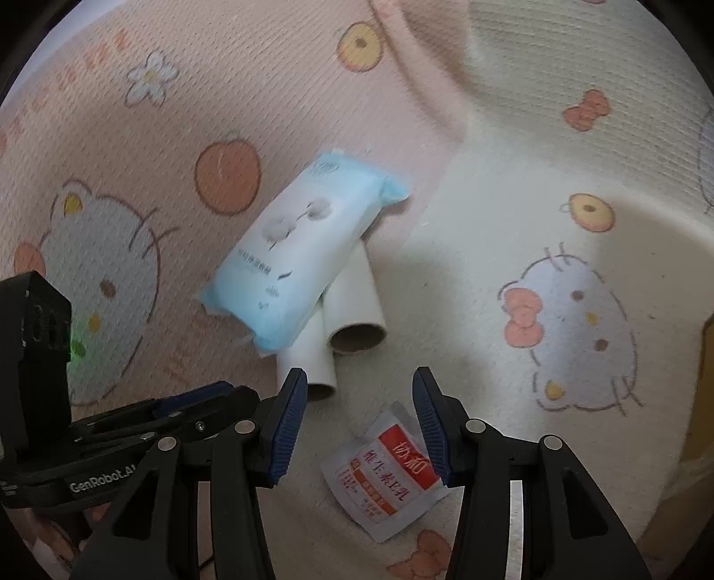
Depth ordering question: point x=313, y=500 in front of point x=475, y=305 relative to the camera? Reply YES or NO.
YES

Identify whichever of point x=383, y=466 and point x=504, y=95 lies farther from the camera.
point x=504, y=95

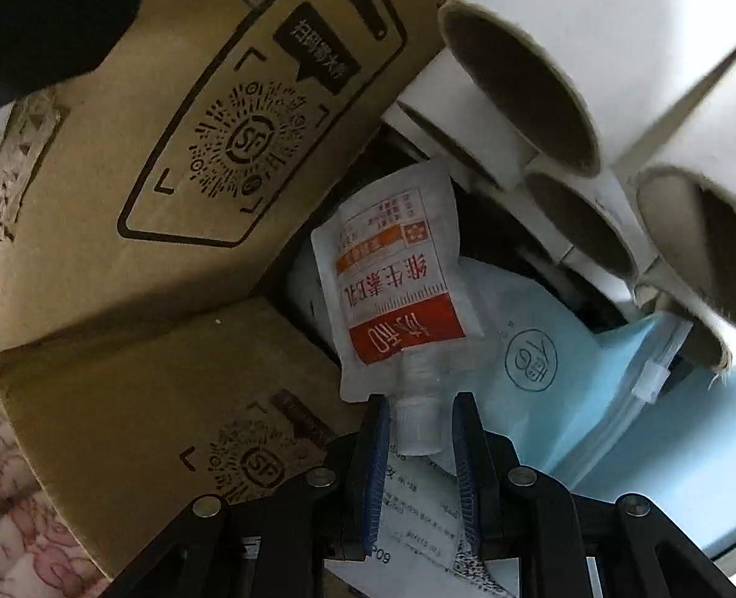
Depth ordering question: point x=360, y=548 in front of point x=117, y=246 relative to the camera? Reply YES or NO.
YES

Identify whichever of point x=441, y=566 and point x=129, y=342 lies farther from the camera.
point x=129, y=342

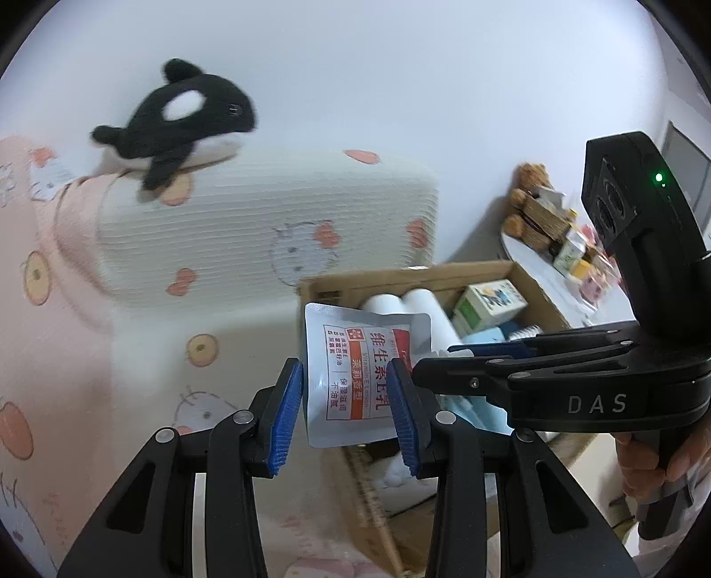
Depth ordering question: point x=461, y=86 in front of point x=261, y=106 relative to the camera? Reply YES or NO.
NO

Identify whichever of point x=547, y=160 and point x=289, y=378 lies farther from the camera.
point x=547, y=160

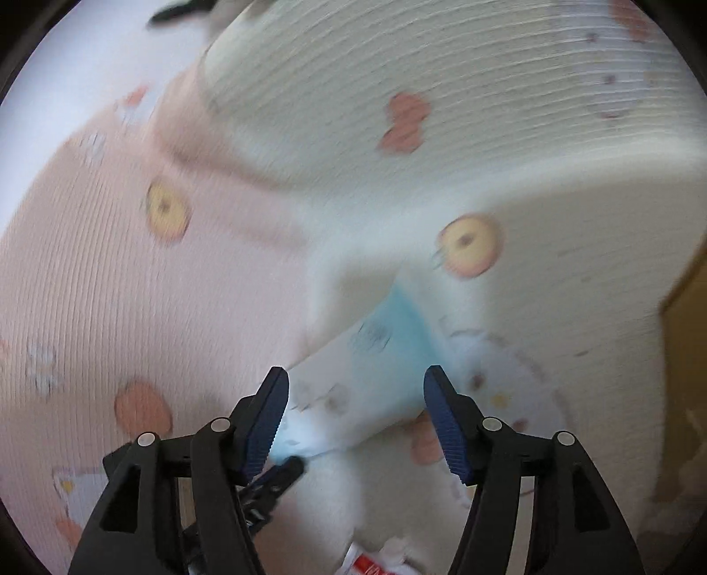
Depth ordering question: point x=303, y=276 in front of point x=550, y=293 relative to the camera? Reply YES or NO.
NO

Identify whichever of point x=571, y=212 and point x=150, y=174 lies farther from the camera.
point x=150, y=174

